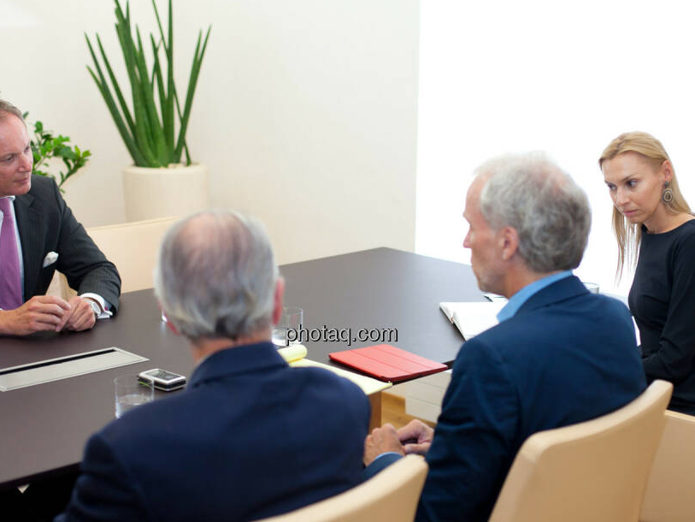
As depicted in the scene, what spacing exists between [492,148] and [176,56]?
2.54m

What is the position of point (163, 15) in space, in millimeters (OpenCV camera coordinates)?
(-1184, -1578, 5519)

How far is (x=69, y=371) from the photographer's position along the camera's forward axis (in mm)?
2024

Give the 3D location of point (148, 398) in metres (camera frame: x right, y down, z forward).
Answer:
(-0.43, 0.30, 1.84)

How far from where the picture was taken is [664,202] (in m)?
2.46

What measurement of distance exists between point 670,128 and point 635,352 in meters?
2.00

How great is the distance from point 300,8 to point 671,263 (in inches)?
118

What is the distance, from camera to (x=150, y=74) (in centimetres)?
543

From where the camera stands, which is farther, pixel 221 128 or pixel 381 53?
pixel 221 128

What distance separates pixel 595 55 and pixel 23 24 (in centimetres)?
331

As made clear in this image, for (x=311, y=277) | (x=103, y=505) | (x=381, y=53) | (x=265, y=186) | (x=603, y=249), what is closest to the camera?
(x=103, y=505)

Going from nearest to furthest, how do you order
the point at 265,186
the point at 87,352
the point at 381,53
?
the point at 87,352, the point at 381,53, the point at 265,186

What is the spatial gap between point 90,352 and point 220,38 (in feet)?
11.4

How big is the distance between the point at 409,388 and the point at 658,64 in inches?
74.2

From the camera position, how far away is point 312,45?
4763 mm

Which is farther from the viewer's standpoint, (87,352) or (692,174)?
(692,174)

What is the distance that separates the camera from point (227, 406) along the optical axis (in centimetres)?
115

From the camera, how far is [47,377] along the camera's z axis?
1.98m

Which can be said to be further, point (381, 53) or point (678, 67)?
point (381, 53)

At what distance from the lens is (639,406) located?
1473 millimetres

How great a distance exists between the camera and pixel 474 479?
1457mm

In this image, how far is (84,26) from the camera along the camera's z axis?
17.2ft

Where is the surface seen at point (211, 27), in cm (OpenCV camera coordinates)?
(-84, -144, 528)
